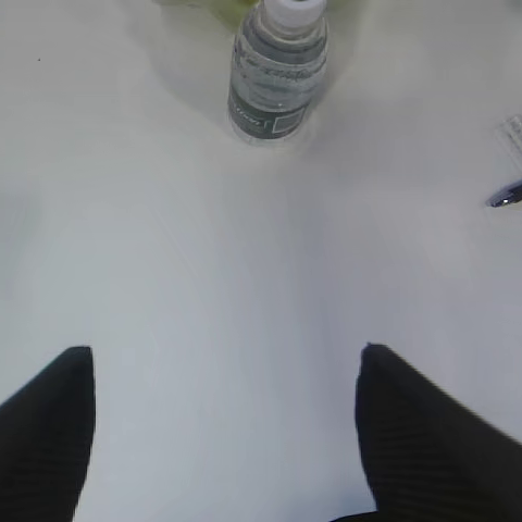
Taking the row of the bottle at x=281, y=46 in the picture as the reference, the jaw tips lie below it.
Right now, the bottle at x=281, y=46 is 22.8cm from the gripper tips.
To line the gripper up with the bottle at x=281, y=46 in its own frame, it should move 3.2cm right and 6.8cm up.
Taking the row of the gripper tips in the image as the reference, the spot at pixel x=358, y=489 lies below it.
